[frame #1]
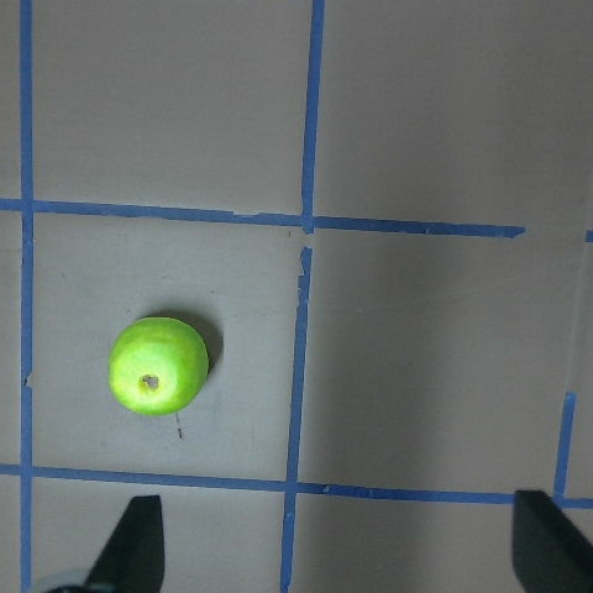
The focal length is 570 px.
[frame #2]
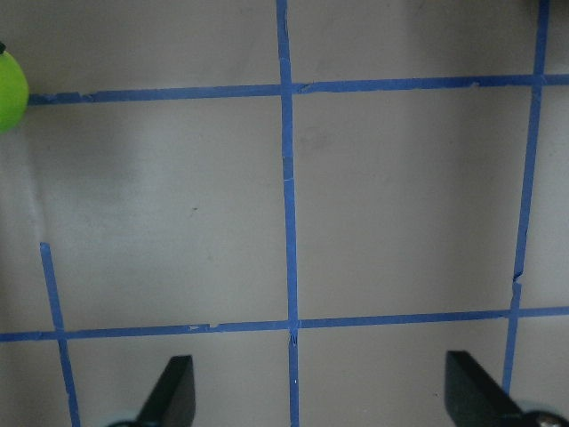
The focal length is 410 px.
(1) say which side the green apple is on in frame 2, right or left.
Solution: Left.
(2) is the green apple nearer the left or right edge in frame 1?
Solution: Left.
